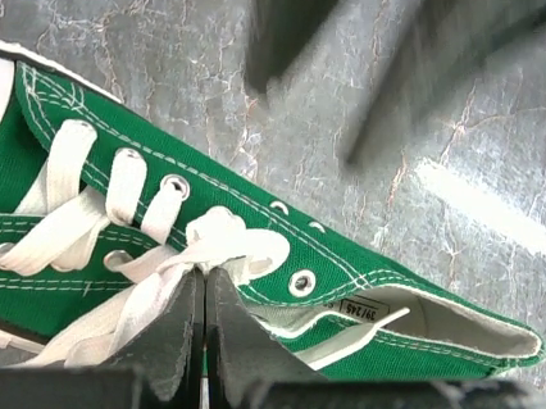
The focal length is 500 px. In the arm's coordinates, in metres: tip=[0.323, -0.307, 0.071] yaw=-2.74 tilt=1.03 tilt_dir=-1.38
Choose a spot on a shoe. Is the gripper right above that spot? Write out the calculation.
Shoe: at (1, 194)
Spot straight below the gripper: (157, 280)
Error right in the image ≈ -0.058 m
Error up in the image ≈ 0.026 m
Image right, in the arm's axes = (cos(yaw), sin(yaw)) = (cos(-2.74), sin(-2.74)) = (-0.920, -0.391)
Image up, in the arm's axes = (-sin(yaw), cos(yaw)) = (0.391, -0.920)
Move = error right × image right + error up × image up = -0.058 × (-0.920, -0.391) + 0.026 × (0.391, -0.920) = (0.064, -0.001) m
New position = tip + move = (0.323, -0.307) + (0.064, -0.001) = (0.387, -0.308) m
Length of the move = √(0.064² + (-0.001)²) = 0.064 m
Lined up (within 0.02 m)? 0.064 ≥ 0.02, so no
